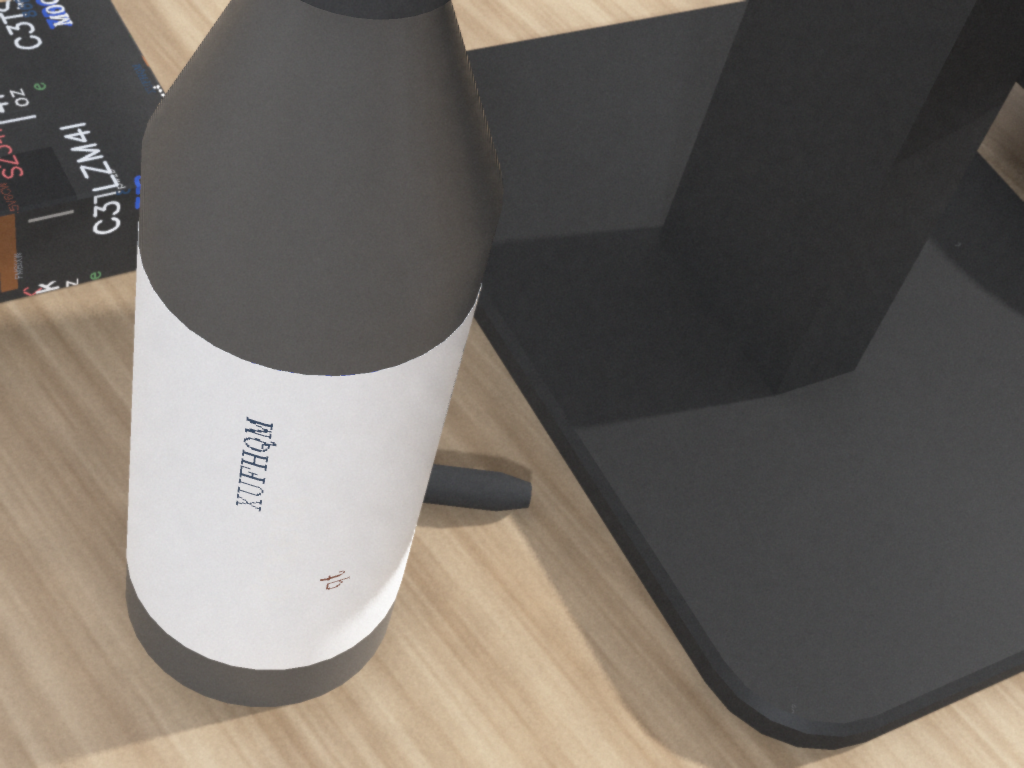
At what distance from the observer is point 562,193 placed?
420 mm

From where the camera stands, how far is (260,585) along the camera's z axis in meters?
0.287

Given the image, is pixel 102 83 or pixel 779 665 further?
pixel 102 83

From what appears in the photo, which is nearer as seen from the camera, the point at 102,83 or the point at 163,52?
the point at 102,83

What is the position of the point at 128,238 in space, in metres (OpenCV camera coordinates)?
(-0.089, -0.034, 0.376)

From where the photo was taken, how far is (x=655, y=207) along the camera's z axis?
42.4cm

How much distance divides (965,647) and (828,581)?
0.033 m

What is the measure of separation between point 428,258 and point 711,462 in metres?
0.154

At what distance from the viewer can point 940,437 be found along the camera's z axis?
39.1 cm

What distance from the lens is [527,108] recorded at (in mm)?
439

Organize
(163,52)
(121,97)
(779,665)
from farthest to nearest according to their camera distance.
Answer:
(163,52), (121,97), (779,665)

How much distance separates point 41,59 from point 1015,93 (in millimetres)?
297

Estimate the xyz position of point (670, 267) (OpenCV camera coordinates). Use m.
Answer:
(0.040, -0.030, 0.410)

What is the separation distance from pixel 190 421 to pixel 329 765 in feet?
0.296

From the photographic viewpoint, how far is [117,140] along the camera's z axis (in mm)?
372

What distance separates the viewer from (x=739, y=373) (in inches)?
15.41

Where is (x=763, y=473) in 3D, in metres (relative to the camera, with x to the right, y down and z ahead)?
(0.058, 0.021, 0.373)

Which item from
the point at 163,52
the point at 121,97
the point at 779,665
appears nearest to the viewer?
the point at 779,665

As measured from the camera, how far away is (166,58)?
43.8cm

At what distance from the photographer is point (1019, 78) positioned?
332 mm

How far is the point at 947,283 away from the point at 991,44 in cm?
12.1

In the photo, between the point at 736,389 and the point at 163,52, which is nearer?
the point at 736,389

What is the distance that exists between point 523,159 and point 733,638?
147 millimetres
